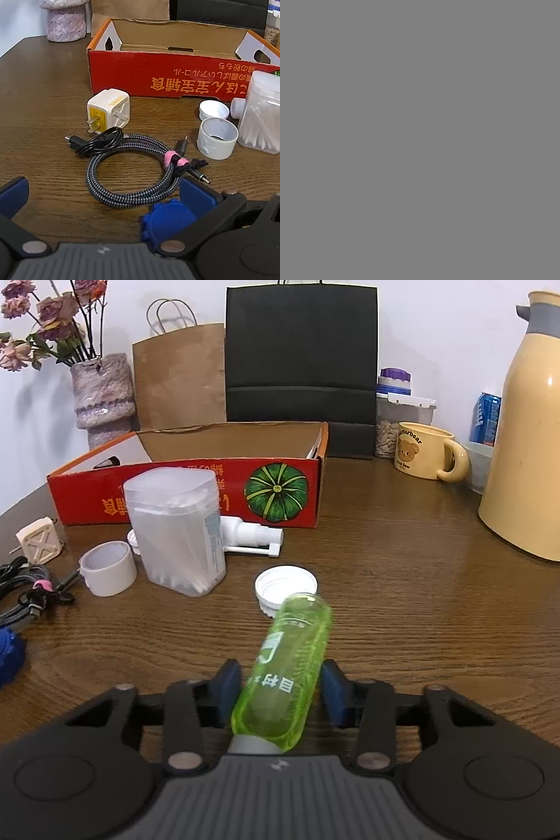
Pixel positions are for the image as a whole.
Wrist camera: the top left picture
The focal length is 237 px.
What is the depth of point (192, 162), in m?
0.19
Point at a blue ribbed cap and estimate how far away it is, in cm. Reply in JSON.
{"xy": [167, 220], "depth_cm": 16.4}
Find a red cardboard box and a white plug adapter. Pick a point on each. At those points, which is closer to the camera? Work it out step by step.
Red cardboard box: pixel (185, 80), depth ≈ 31.5 cm
White plug adapter: pixel (108, 112), depth ≈ 25.1 cm
Comparison: 25.1 < 31.5
Closer: white plug adapter
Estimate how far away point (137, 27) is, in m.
0.49
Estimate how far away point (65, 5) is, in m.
0.51
